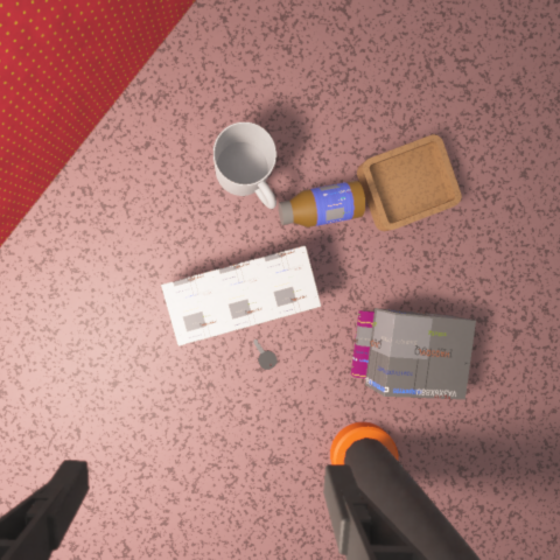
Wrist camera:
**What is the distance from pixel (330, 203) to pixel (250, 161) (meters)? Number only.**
0.12

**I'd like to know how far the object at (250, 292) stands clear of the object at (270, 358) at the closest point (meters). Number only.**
0.03

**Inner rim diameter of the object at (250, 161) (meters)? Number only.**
0.07

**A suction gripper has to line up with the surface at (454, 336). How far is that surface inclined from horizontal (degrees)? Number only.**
11

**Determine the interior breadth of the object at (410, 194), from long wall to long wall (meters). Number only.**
0.08

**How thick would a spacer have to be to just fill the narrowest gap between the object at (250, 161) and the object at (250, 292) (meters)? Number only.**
0.06

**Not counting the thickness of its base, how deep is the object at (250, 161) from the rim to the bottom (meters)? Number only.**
0.07

